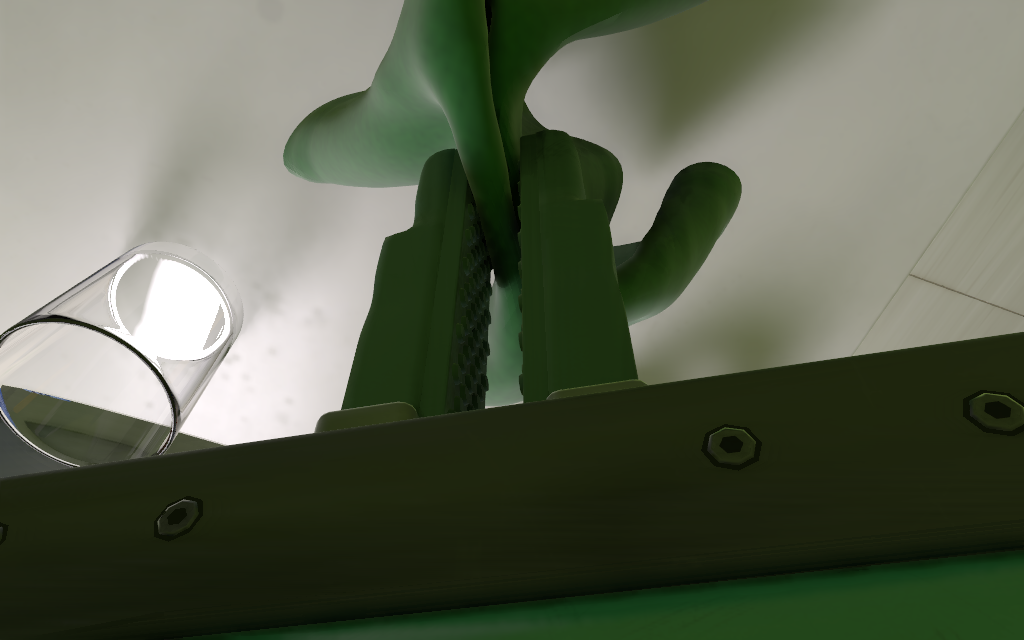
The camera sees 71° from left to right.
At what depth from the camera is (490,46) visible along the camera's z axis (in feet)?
0.431

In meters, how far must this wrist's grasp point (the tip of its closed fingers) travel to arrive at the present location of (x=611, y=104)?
0.192

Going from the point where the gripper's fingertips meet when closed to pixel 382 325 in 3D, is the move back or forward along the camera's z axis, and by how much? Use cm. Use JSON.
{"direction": "back", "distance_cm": 4.7}

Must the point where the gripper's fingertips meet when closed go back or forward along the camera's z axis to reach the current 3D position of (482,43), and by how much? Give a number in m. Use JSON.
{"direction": "back", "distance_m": 0.026}

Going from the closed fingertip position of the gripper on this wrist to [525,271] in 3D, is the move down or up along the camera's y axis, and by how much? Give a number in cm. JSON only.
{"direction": "down", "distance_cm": 2.2}

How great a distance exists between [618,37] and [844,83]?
0.102 m

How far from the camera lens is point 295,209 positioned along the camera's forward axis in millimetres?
354

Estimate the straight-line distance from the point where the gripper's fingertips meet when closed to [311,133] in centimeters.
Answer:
8.7

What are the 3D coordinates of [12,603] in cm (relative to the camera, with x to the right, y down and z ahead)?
(-4.4, 2.5, 6.3)

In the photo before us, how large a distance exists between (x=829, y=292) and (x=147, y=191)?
34.6 centimetres

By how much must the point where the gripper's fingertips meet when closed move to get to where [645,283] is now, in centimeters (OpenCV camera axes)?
(3.3, 2.0, 1.8)

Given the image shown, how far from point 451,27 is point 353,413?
7.2cm

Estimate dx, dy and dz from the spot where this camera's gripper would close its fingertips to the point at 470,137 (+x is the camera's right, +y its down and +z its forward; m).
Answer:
(-0.006, -0.003, -0.026)

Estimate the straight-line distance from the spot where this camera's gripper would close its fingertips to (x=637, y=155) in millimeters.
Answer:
199

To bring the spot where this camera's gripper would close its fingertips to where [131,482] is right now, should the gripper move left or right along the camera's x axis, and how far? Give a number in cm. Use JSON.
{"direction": "left", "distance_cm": 3.7}

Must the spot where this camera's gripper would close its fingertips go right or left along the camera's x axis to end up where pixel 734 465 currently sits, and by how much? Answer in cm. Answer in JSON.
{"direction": "right", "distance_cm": 1.9}

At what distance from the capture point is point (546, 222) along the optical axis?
0.375 ft

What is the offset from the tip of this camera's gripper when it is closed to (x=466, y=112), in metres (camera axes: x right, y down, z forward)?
(-0.007, -0.007, -0.027)

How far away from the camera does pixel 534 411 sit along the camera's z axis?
0.067m

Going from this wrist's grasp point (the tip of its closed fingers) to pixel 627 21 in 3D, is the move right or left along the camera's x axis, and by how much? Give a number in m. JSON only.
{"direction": "right", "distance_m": 0.026}
